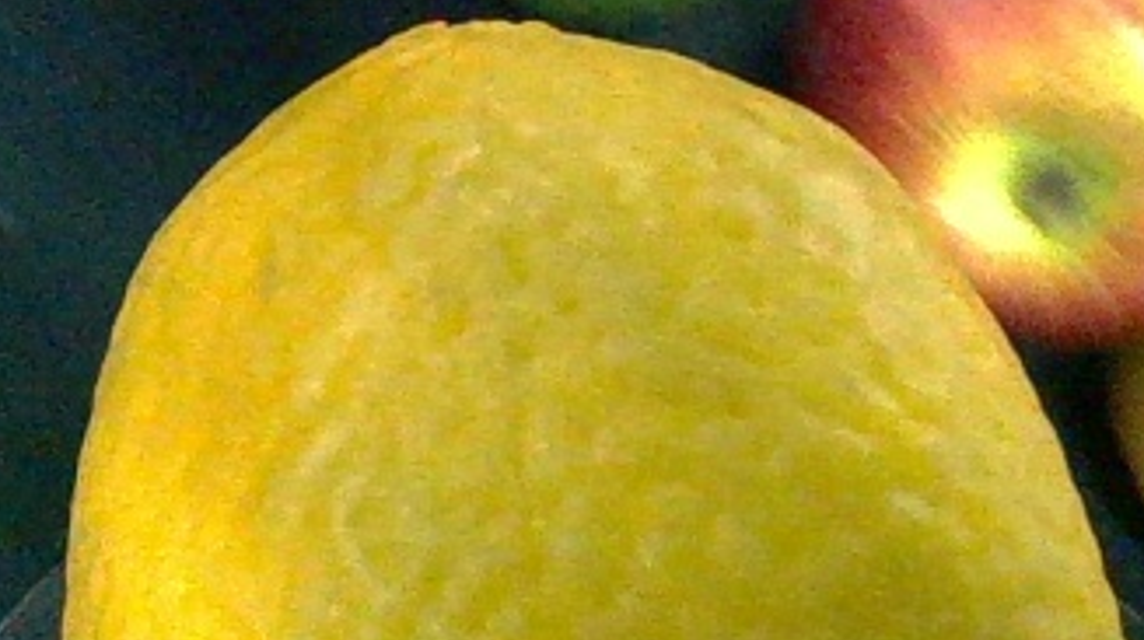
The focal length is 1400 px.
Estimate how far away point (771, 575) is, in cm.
6.3
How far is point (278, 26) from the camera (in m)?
0.203
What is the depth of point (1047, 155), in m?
0.182
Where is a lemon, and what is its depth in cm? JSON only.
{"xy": [596, 575], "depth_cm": 6.3}
